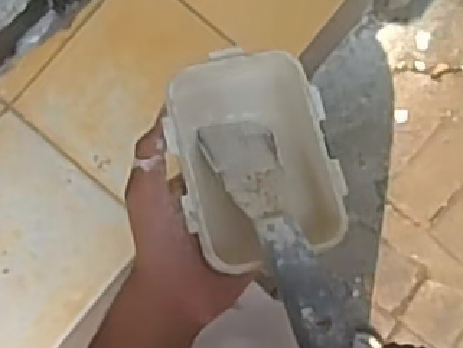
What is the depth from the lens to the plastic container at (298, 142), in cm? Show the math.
Opposite edges: (197, 62), (258, 269)
True size across the view ≈ 14.1 cm
Size in the image = √((258 − 197)² + (269 − 62)²) = 216 px
Focal length ≈ 830 px
Distance = focal length × true size ÷ size in the image = 830 × 14.1 ÷ 216 = 54.2 cm
